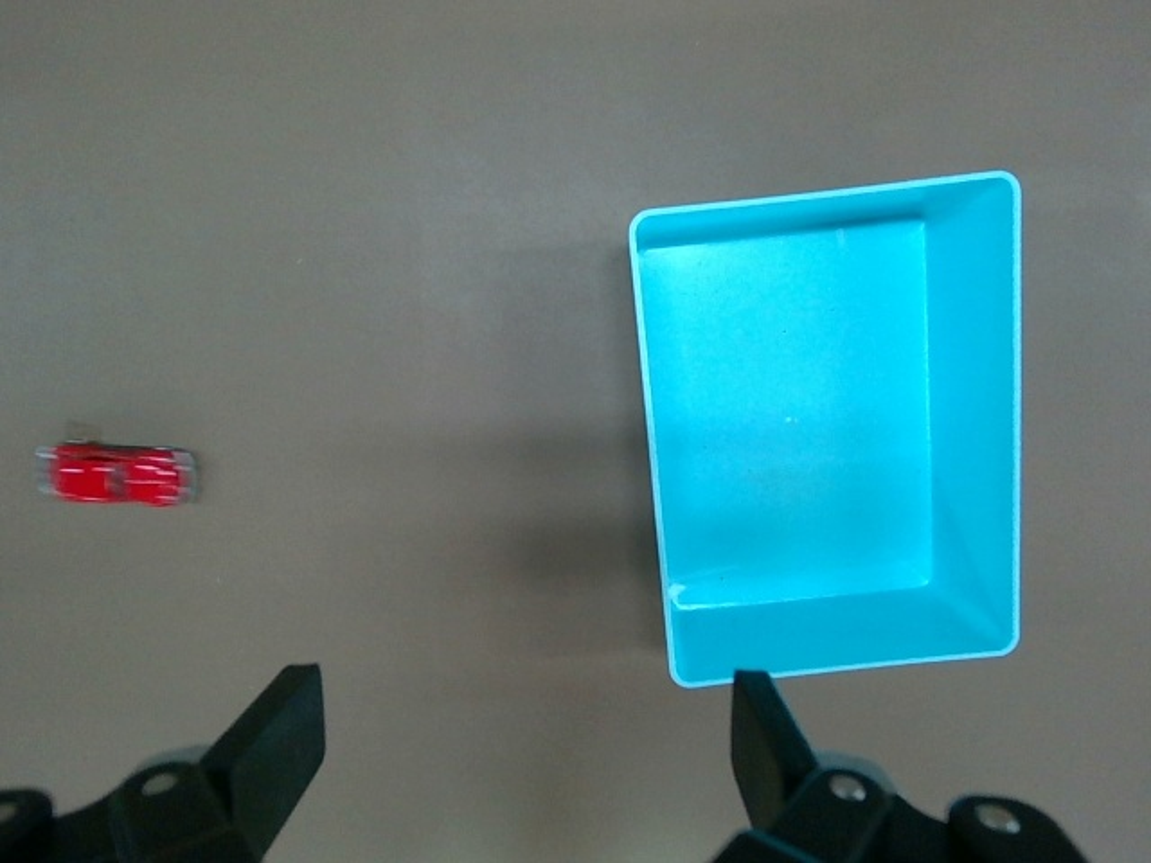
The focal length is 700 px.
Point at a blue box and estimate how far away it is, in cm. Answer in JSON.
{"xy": [829, 333], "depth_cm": 53.4}
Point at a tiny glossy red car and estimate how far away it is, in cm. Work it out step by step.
Pixel: (85, 471)
Endpoints: (114, 501), (117, 446)
Apparent span = sqrt((117 - 114)^2 + (501 - 446)^2) = 55 px
Real span ≈ 4.4 cm
Distance from the camera = focal length * real span / apparent span = 700 * 4.4 / 55 = 56.0 cm
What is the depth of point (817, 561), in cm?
56.5
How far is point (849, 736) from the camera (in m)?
0.593
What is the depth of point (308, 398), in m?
0.547
